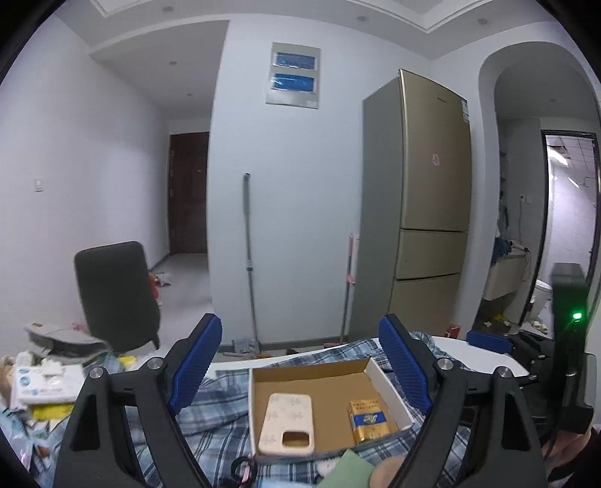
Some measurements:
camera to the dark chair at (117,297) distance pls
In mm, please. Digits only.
733
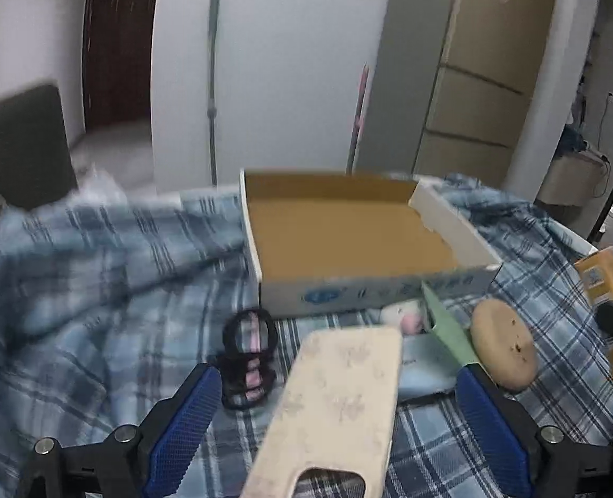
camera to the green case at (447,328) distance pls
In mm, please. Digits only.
184
